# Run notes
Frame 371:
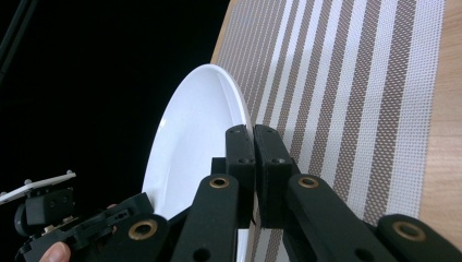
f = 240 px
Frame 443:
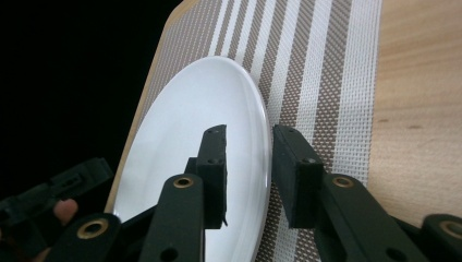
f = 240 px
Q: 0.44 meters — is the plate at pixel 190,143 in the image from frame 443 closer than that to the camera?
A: yep
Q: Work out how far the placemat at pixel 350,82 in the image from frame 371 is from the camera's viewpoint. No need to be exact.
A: 0.17 meters
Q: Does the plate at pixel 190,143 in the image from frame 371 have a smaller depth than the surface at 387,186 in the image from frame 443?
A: nope
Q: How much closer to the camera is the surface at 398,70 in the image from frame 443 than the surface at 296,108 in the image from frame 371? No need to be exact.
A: 0.11 meters
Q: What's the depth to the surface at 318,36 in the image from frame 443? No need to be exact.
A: 0.13 meters
